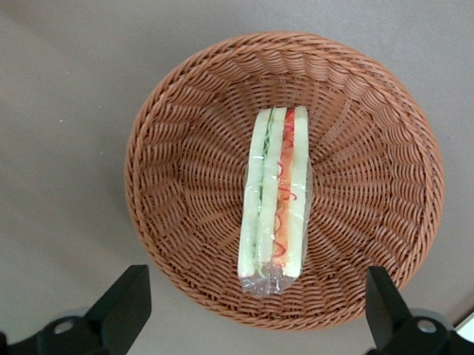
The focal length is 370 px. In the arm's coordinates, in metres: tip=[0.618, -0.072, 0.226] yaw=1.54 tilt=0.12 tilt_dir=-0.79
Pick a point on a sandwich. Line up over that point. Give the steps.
Sandwich: pixel (276, 201)
Where the gripper would land: (287, 174)
Error right in the image ≈ -0.007 m
Error up in the image ≈ -0.017 m
Image right, in the arm's axes = (cos(yaw), sin(yaw)) = (cos(1.54), sin(1.54)) = (0.031, 1.000)
Image up, in the arm's axes = (-sin(yaw), cos(yaw)) = (-1.000, 0.031)
Move = error right × image right + error up × image up = -0.007 × (0.031, 1.000) + (-0.017) × (-1.000, 0.031) = (0.017, -0.008) m
New position = tip + move = (0.618, -0.072) + (0.017, -0.008) = (0.635, -0.080) m
Distance to move = √(0.017² + (-0.008)²) = 0.019 m
Lined up already (within 0.02 m)? 0.019 < 0.02, so yes
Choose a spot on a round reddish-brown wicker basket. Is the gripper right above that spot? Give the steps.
Round reddish-brown wicker basket: pixel (171, 159)
Where the gripper would land: (287, 174)
Error right in the image ≈ -0.123 m
Error up in the image ≈ -0.007 m, ignoring height (the point only appears above the landing spot because of the viewpoint)
Image right, in the arm's axes = (cos(yaw), sin(yaw)) = (cos(1.54), sin(1.54)) = (0.031, 1.000)
Image up, in the arm's axes = (-sin(yaw), cos(yaw)) = (-1.000, 0.031)
Move = error right × image right + error up × image up = -0.123 × (0.031, 1.000) + (-0.007) × (-1.000, 0.031) = (0.003, -0.123) m
New position = tip + move = (0.618, -0.072) + (0.003, -0.123) = (0.621, -0.195) m
Distance to move = √(0.003² + (-0.123)²) = 0.123 m
Lined up (within 0.02 m)? 0.123 ≥ 0.02, so no
